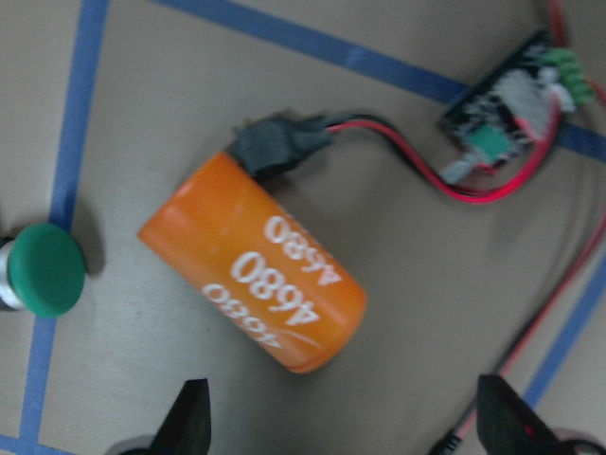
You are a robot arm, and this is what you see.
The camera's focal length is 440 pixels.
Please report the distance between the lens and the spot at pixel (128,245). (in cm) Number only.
19
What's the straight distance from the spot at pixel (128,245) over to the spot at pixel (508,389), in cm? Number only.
15
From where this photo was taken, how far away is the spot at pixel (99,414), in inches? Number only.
9
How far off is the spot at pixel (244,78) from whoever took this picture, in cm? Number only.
16
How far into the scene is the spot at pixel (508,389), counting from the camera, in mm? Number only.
132
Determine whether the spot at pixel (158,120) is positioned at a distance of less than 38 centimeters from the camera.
yes
